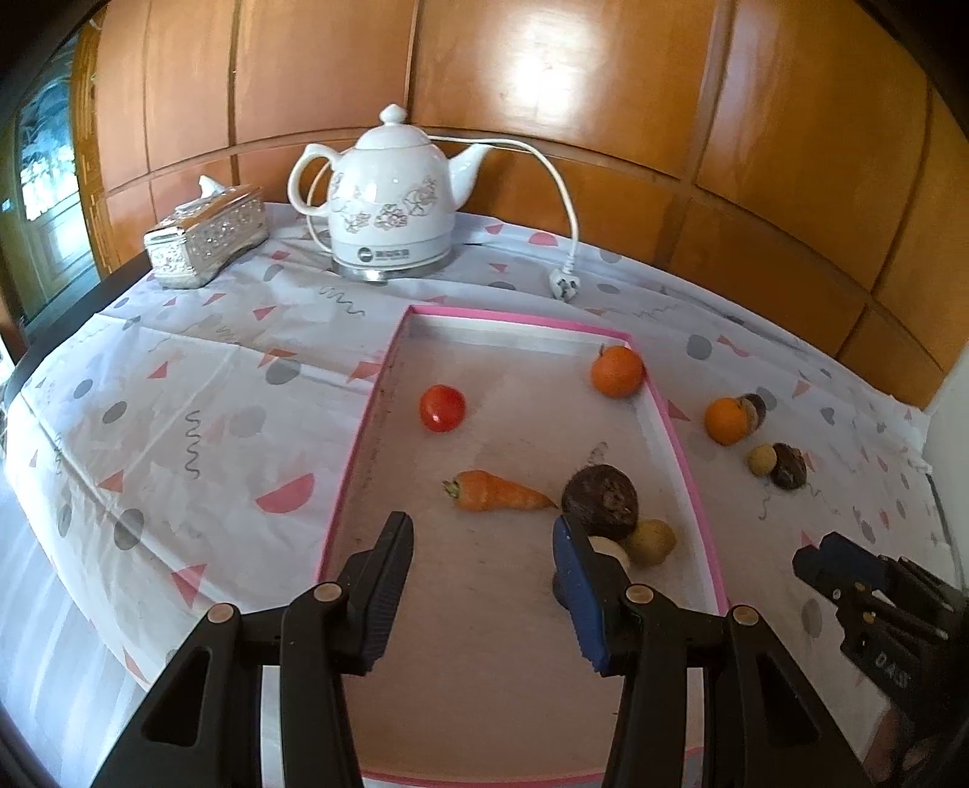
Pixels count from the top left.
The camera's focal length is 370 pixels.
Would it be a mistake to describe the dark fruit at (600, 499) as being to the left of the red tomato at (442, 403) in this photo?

yes

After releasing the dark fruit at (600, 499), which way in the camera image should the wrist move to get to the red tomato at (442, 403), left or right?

left

